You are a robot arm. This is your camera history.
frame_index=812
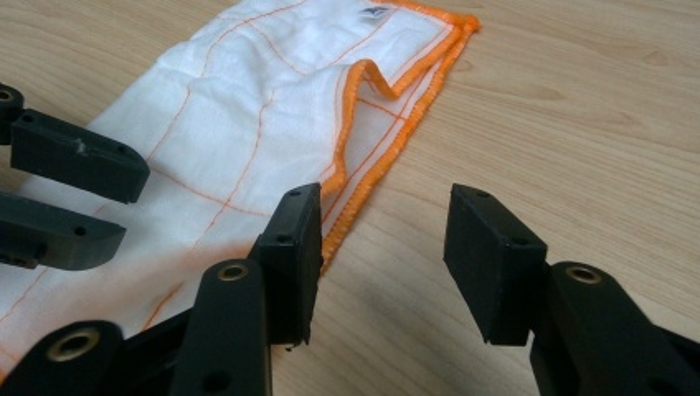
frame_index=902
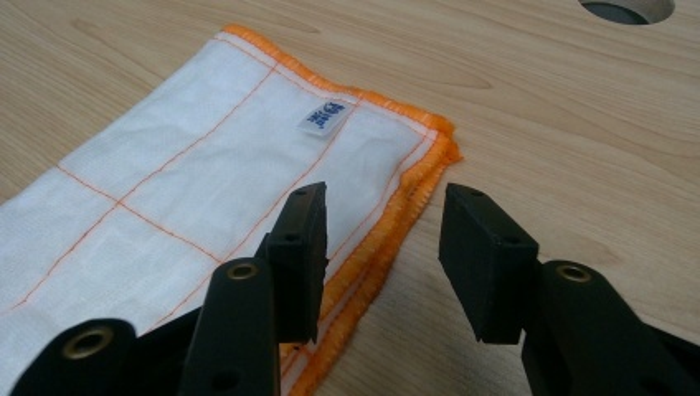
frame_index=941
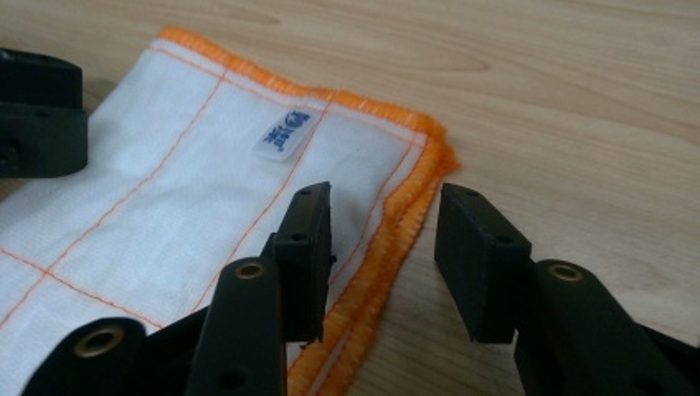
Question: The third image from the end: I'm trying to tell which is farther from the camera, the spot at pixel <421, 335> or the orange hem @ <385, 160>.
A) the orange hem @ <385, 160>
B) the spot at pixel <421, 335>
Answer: A) the orange hem @ <385, 160>

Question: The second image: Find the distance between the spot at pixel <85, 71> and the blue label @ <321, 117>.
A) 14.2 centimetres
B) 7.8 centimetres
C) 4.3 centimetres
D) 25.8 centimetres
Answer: A) 14.2 centimetres

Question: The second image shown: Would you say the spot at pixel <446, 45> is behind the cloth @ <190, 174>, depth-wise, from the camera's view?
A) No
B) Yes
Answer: B) Yes

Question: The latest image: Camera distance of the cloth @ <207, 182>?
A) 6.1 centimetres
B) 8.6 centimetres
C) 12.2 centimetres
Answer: C) 12.2 centimetres

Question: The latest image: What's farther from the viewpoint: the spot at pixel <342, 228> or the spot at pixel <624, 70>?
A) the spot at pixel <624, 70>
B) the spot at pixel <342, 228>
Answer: A) the spot at pixel <624, 70>

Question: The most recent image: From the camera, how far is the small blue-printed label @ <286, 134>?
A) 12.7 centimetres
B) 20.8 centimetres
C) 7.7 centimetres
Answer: A) 12.7 centimetres

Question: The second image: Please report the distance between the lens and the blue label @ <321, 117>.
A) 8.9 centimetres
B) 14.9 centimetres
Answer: B) 14.9 centimetres

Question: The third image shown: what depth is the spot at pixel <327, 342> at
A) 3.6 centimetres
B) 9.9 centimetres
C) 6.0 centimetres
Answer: B) 9.9 centimetres

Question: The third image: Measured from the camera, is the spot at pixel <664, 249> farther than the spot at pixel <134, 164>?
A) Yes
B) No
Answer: B) No

